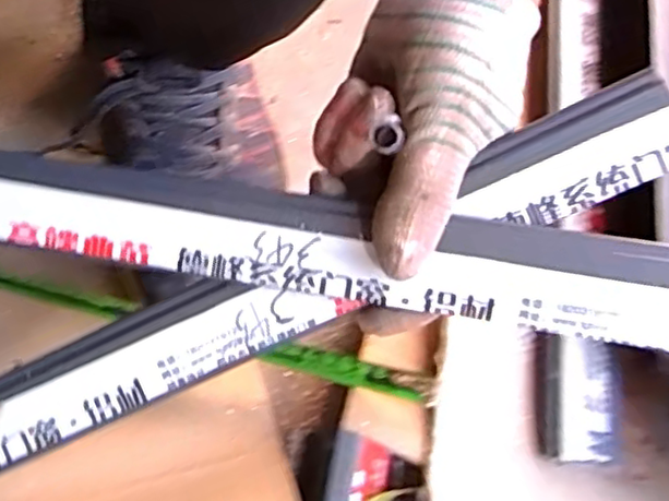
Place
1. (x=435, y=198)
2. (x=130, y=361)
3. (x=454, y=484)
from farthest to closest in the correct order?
(x=454, y=484) → (x=130, y=361) → (x=435, y=198)

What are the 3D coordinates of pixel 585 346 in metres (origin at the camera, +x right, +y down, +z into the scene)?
(0.146, 0.056, 0.438)

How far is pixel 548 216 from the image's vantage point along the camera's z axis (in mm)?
312

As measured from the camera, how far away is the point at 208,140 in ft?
1.39

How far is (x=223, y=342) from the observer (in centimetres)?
31.9

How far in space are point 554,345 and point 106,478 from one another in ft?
0.86

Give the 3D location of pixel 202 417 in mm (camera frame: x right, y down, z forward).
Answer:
(-75, 95, 412)

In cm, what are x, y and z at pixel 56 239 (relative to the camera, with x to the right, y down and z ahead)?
(-12.1, -0.5, 30.6)

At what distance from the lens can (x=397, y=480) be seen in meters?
0.40

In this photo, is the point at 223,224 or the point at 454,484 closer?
the point at 223,224

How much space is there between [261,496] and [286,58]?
304 mm

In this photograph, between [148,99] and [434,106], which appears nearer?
[434,106]

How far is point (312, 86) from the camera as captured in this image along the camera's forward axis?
51.6cm

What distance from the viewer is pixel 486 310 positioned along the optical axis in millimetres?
306

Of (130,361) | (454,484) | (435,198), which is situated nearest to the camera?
(435,198)

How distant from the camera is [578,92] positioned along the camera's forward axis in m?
0.50

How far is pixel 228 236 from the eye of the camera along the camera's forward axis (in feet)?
1.00

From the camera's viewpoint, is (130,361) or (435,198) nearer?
(435,198)

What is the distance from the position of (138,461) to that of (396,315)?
0.18 meters

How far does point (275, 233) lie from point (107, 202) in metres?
0.07

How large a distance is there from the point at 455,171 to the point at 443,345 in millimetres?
156

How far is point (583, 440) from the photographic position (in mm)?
411

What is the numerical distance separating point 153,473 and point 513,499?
0.630 feet
